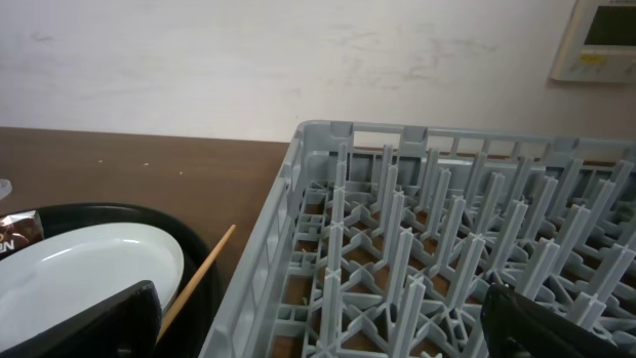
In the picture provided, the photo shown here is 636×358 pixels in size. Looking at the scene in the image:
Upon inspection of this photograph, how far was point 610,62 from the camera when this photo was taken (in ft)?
1.695

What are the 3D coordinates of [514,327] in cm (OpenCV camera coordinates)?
(4.8, 3.6, 8.0)

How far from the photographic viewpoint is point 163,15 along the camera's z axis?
540mm

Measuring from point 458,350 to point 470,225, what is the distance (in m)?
0.180

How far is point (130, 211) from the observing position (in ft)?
1.260

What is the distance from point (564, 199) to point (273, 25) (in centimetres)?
48.0

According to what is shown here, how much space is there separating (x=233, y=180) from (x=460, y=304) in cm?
34.8

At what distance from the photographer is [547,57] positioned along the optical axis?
0.527 meters

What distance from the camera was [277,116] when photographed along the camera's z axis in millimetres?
607

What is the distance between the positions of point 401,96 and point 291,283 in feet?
1.285

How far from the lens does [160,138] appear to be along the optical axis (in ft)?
2.053

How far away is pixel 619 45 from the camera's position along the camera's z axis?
1.659 feet

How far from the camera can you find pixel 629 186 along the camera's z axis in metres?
0.417

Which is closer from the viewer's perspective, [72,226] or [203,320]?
[203,320]

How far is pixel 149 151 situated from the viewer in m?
0.580

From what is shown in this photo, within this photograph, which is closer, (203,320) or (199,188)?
(203,320)

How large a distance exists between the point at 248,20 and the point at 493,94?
0.425 meters

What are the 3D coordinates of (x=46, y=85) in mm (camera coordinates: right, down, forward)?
(-505, -174, 611)

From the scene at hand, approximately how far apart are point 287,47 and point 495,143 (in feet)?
1.155

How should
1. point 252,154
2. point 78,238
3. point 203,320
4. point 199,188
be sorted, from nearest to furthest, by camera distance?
point 203,320, point 78,238, point 199,188, point 252,154

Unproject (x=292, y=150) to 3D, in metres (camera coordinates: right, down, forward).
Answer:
(-0.027, -0.031, 0.356)

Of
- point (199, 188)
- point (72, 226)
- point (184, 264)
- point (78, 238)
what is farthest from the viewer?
point (199, 188)

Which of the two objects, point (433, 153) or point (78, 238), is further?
point (433, 153)
